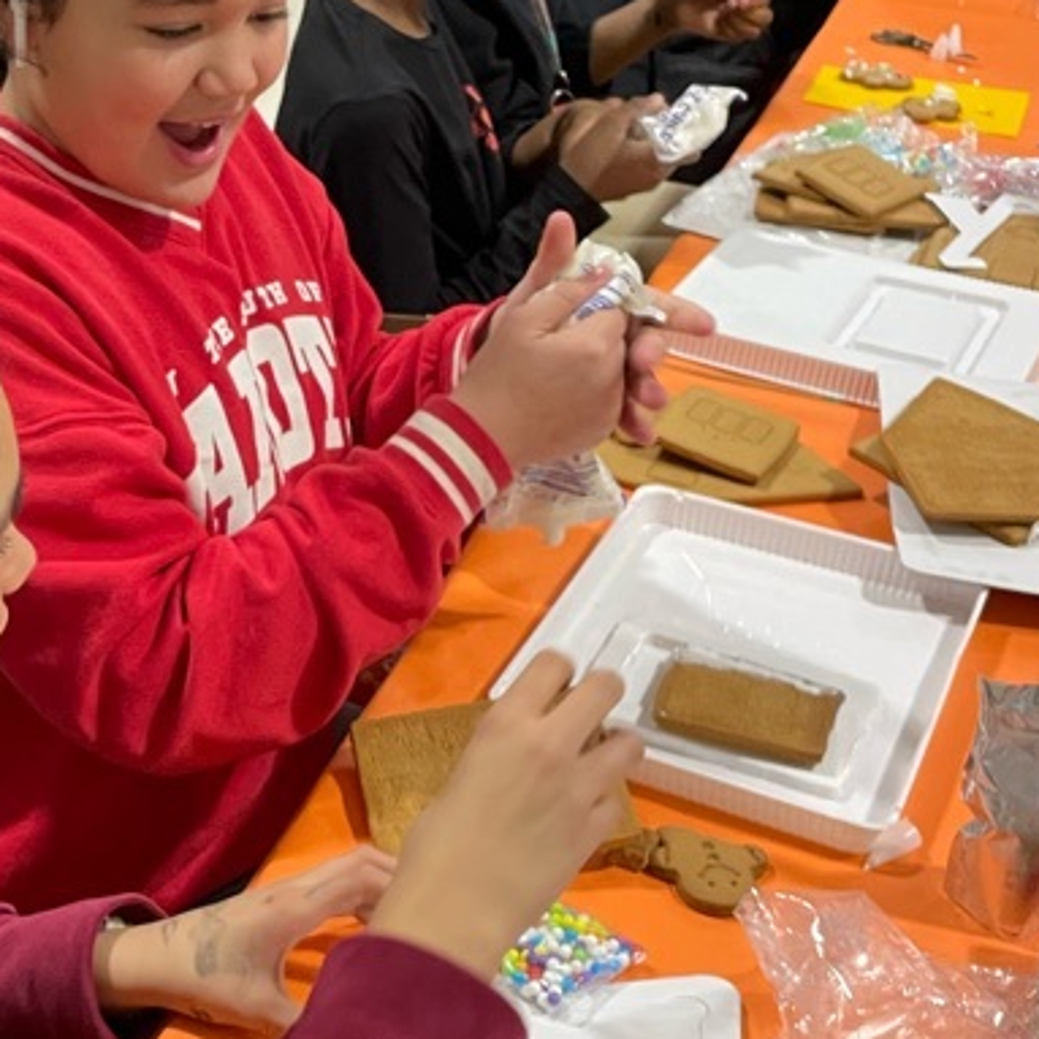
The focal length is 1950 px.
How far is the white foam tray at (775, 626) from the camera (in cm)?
144.3
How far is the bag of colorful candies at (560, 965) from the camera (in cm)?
112.9
